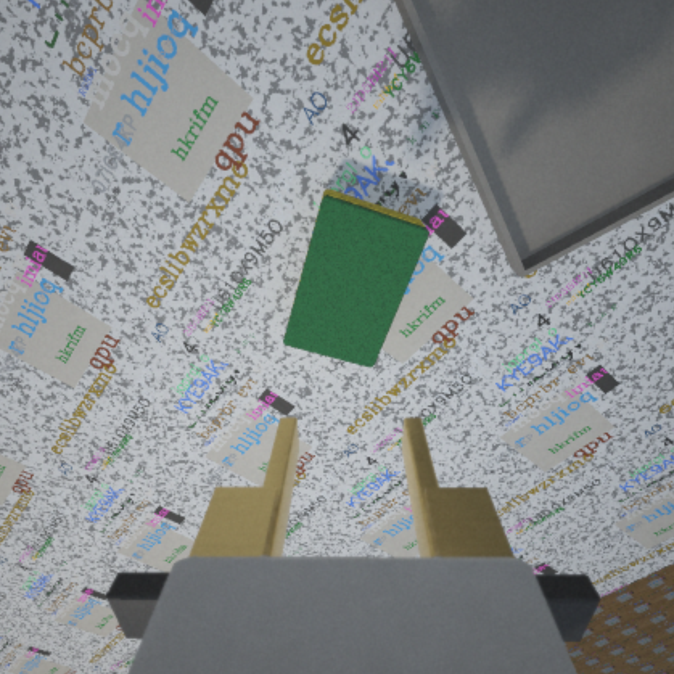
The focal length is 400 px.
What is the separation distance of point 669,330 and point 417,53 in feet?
0.817

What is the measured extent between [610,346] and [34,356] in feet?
1.368

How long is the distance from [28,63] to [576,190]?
0.300 metres

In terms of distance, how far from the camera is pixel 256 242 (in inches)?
9.86

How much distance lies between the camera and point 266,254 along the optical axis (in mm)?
254

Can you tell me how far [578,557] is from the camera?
405mm

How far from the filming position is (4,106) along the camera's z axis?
0.218 metres

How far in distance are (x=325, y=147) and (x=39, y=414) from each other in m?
0.299

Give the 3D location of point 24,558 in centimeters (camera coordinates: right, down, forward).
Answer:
(-32.4, 23.1, 41.3)

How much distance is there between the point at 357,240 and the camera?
0.726 ft

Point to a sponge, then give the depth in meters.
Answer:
(353, 279), 0.232 meters

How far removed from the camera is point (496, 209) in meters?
0.222

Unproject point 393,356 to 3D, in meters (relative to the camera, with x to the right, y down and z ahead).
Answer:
(0.041, 0.014, 0.289)

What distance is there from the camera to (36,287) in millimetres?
267

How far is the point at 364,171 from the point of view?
0.230 metres
